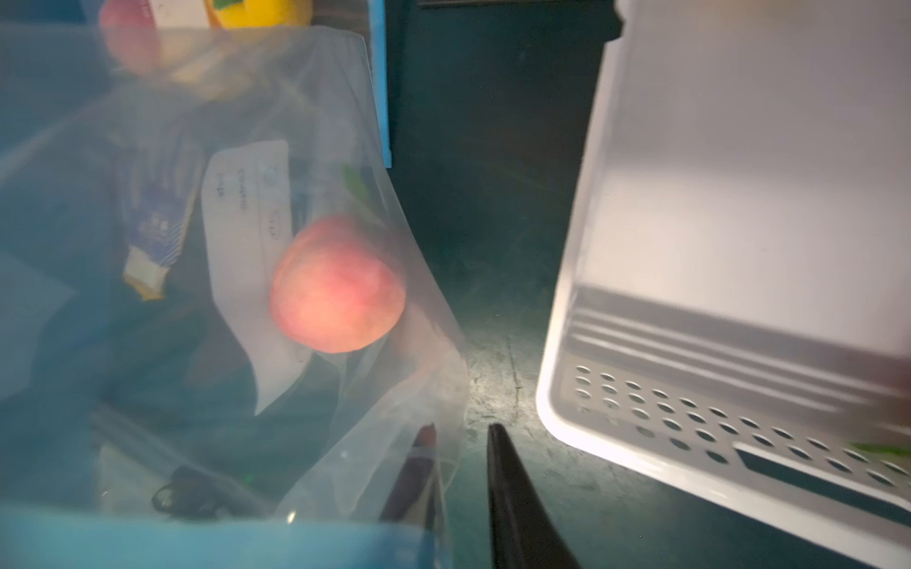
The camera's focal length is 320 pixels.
To reach the white perforated basket at (641, 418), the hand has to go right.
Seen from the camera, the white perforated basket at (641, 418) lies at a depth of one hundred sixty-two millimetres.
